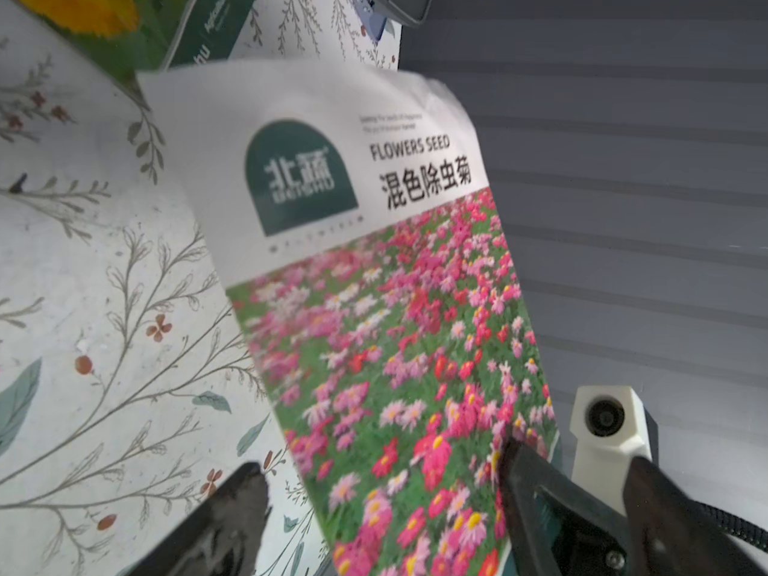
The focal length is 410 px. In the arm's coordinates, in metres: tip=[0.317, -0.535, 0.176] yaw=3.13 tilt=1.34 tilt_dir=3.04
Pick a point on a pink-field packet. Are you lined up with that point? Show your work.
Pink-field packet: pixel (331, 159)
Spot straight below the gripper: (371, 464)
Offset right in the picture ≈ 0.036 m, after correcting for the viewing angle (in raw pixels, the point is left of the landing spot)
Offset up in the picture ≈ 0.057 m
Picture right, in the arm's axes = (cos(yaw), sin(yaw)) = (cos(3.13), sin(3.13)) = (-1.000, 0.012)
Picture up, in the arm's axes = (-sin(yaw), cos(yaw)) = (-0.012, -1.000)
Move = offset right · picture right + offset up · picture up = 0.036 · (-1.000, 0.012) + 0.057 · (-0.012, -1.000) = (-0.037, -0.057) m
New position = tip + move = (0.317, -0.535) + (-0.037, -0.057) = (0.280, -0.592) m
Length of the move = √((-0.037)² + (-0.057)²) = 0.068 m
Lined up (within 0.02 m)? 0.068 ≥ 0.02, so no
